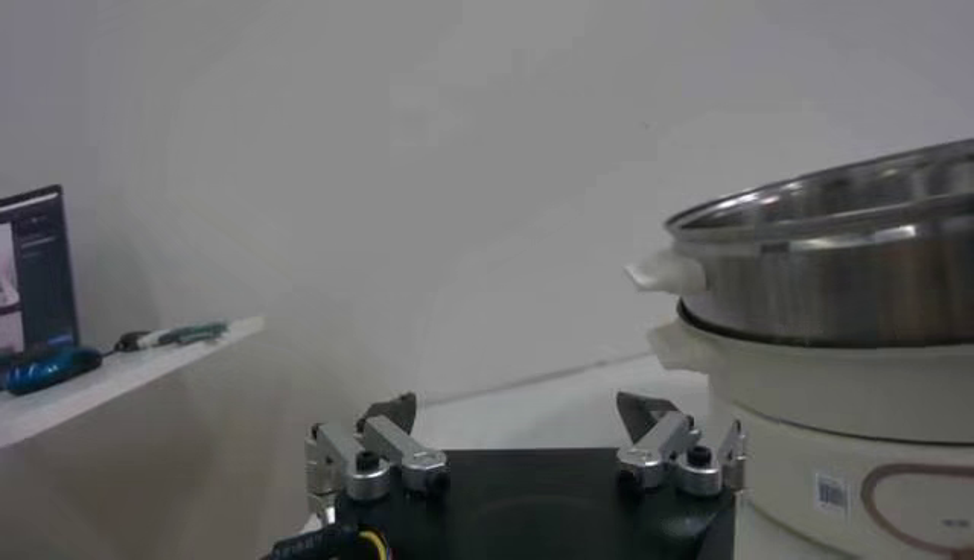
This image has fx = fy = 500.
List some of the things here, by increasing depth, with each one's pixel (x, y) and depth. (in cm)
1. stainless steel steamer pot: [877, 253]; 24.9 cm
2. white electric cooker: [828, 314]; 27.2 cm
3. blue computer mouse: [60, 365]; 51.5 cm
4. computer monitor: [37, 303]; 70.6 cm

